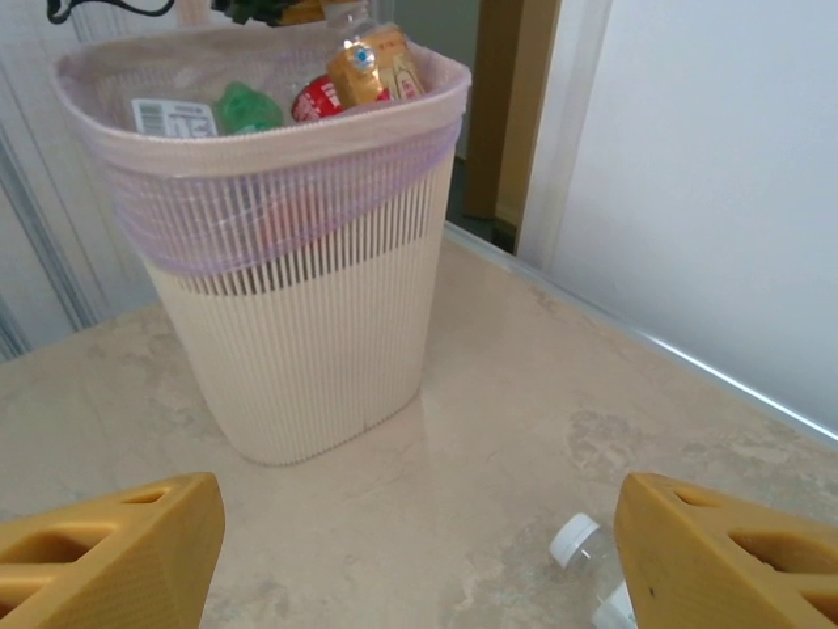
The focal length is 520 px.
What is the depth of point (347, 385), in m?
0.420
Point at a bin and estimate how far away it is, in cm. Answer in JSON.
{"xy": [286, 243], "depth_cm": 29.8}
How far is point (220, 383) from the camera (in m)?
0.387
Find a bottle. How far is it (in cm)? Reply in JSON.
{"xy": [583, 547], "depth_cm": 36.4}
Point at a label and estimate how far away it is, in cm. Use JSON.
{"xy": [159, 117], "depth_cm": 36.0}
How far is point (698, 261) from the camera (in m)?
0.603
